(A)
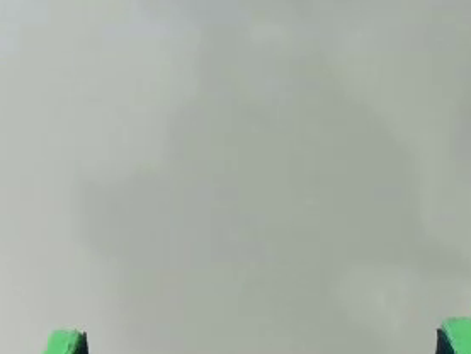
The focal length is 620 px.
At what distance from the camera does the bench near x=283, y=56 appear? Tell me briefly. 288 mm from the camera.
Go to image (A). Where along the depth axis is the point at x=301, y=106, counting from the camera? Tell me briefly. 283 mm from the camera.
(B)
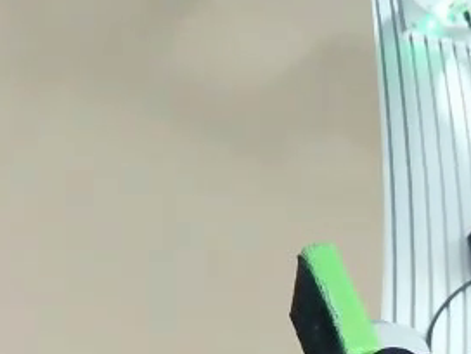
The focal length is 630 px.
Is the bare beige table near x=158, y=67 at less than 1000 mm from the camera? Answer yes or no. Yes
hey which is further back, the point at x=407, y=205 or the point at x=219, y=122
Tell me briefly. That's the point at x=407, y=205.
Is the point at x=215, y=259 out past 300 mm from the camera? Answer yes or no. Yes
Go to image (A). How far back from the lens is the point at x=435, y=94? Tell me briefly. Roughly 268 mm.
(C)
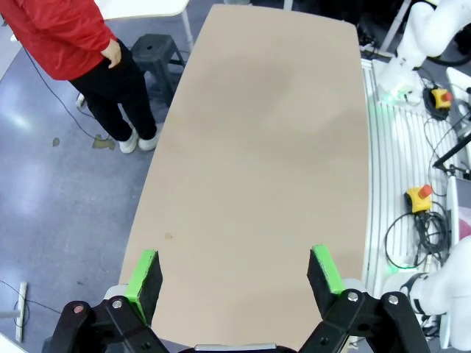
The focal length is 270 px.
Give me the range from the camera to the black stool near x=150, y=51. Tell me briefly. 1470 mm, roughly.
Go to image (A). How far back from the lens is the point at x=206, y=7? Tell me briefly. Approximately 300 mm.
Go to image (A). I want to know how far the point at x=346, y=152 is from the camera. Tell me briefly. Roughly 276 mm.
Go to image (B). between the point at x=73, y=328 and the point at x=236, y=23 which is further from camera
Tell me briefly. I think the point at x=236, y=23.
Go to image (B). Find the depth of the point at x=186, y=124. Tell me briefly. Roughly 768 mm from the viewpoint.
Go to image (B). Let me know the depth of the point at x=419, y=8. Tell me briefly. Around 1104 mm.
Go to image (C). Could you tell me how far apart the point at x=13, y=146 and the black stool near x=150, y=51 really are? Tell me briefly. Approximately 1601 mm.
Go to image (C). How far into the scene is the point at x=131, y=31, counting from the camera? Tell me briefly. Looks like 2177 mm.
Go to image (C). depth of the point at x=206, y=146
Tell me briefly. It's roughly 722 mm from the lens.
